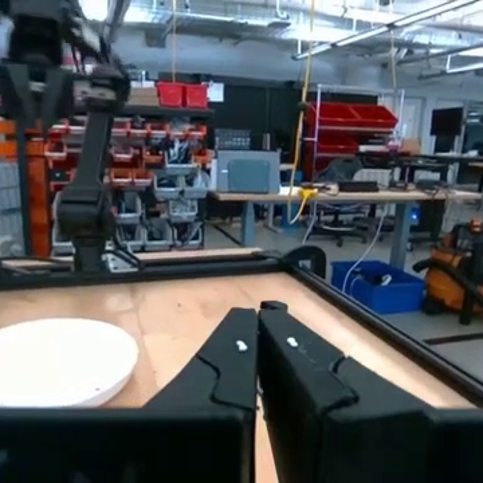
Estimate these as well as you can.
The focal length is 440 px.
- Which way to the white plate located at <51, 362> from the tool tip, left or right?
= left
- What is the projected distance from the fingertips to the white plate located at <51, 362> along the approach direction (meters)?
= 0.304
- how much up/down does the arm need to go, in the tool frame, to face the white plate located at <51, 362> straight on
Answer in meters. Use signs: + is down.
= +0.237
